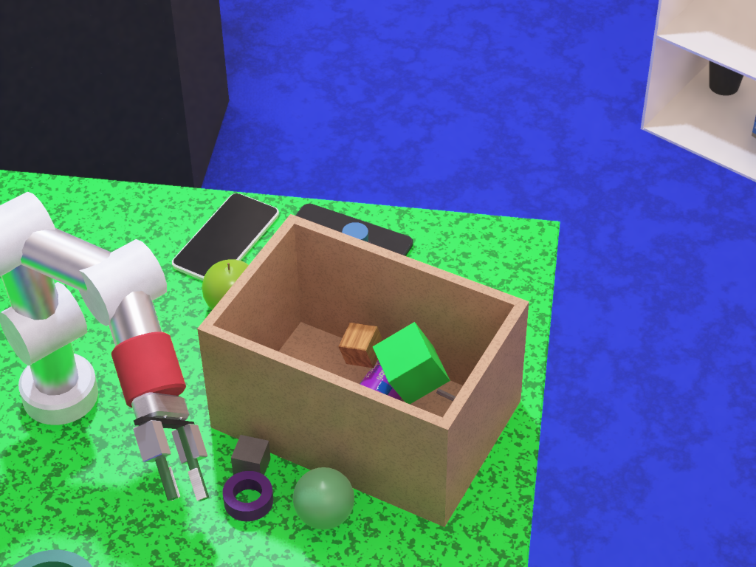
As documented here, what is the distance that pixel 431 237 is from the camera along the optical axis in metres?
2.051

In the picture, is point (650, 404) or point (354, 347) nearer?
point (354, 347)

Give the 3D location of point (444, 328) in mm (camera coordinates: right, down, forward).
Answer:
(76, 52, 1821)

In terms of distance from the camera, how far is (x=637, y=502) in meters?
2.512

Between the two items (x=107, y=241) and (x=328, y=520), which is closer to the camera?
(x=328, y=520)

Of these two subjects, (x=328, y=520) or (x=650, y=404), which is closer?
(x=328, y=520)

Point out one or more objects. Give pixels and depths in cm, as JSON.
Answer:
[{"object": "cube", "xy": [410, 363], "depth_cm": 174.8}]

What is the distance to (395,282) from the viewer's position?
5.935 feet

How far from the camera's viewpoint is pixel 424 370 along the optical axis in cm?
175.3

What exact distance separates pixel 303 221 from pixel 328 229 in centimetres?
3.2

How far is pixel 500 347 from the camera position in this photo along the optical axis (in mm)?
1696

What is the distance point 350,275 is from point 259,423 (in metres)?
0.202

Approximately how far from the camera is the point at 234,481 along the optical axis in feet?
5.782

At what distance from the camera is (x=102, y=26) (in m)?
2.716

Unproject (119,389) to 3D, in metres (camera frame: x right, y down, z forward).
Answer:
(-0.304, 0.125, 1.880)

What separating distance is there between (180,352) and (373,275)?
26.9 cm

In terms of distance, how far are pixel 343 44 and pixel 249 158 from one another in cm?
39.2

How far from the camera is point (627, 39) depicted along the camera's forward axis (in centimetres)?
332.3
